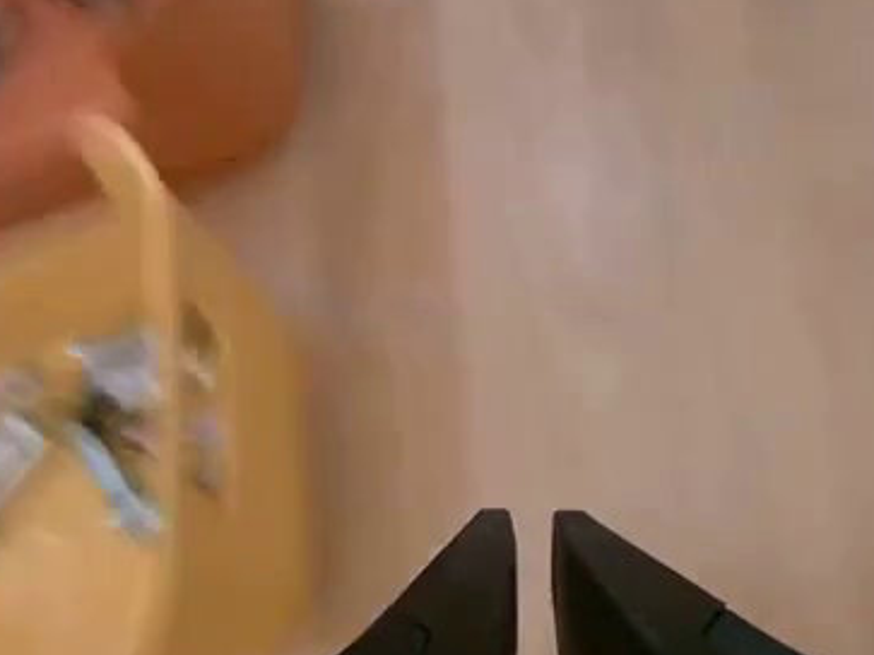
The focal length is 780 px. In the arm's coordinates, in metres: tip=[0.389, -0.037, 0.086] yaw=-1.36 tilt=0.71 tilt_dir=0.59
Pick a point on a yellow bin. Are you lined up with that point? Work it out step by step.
Yellow bin: at (239, 427)
Where the gripper would land if it went straight down: (629, 590)
Offset right in the picture ~ -0.092 m
Offset up in the picture ~ 0.041 m
Picture right, in the arm's axes = (cos(yaw), sin(yaw)) = (cos(-1.36), sin(-1.36)) = (0.209, -0.978)
Picture up, in the arm's axes = (-sin(yaw), cos(yaw)) = (0.978, 0.209)
Move = offset right * picture right + offset up * picture up = -0.092 * (0.209, -0.978) + 0.041 * (0.978, 0.209) = (0.021, 0.099) m
Goal = tip + move = (0.389, -0.037) + (0.021, 0.099) = (0.410, 0.062) m
Length of the move = sqrt(0.021**2 + 0.099**2) = 0.101 m
Lined up (within 0.02 m)? 0.101 >= 0.02, so no
